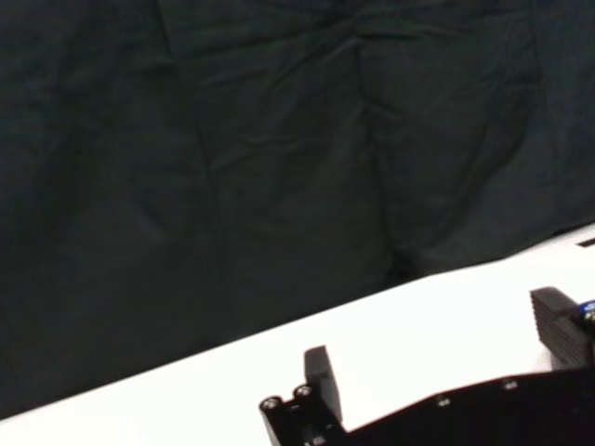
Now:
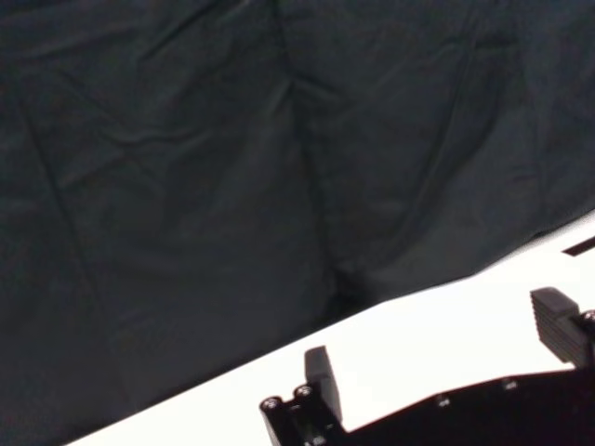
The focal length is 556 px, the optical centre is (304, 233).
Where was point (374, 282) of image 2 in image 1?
[422, 259]
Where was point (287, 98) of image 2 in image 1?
[362, 117]
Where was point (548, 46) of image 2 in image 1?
[566, 83]
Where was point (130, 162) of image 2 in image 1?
[255, 156]
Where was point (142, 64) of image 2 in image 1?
[267, 92]
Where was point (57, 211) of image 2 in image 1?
[207, 186]
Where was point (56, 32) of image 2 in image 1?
[217, 71]
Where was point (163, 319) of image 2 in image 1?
[267, 269]
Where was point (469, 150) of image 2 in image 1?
[501, 160]
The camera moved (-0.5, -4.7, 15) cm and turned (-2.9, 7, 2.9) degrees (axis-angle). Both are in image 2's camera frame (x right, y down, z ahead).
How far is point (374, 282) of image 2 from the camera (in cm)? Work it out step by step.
In image 1: (422, 259)
Lens distortion: small
With the camera's turn undone = (422, 259) rotated by (2.9, -7, -2.9) degrees = (353, 226)
Shift in y = 226 − 282 = -56 px
Pixels from centre = 226 − 233 = -7 px
Depth = (focal length × move down − pixels from centre × move ahead) / shift = (556 × (-4.7) − (-7) × 15) / (-56) = (-2613.2 − (-105)) / (-56) = -2508.2 / (-56) = 44.8 cm
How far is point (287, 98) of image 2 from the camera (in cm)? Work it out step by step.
In image 1: (362, 117)
Lens distortion: small
With the camera's turn undone = (362, 117) rotated by (2.9, -7, -2.9) degrees = (287, 87)
Shift in y = 87 − 98 = -11 px
Pixels from centre = 87 − 233 = -146 px
Depth = (focal length × move down − pixels from centre × move ahead) / shift = (556 × (-4.7) − (-146) × 15) / (-11) = (-2613.2 − (-2190)) / (-11) = -423.2 / (-11) = 38.5 cm
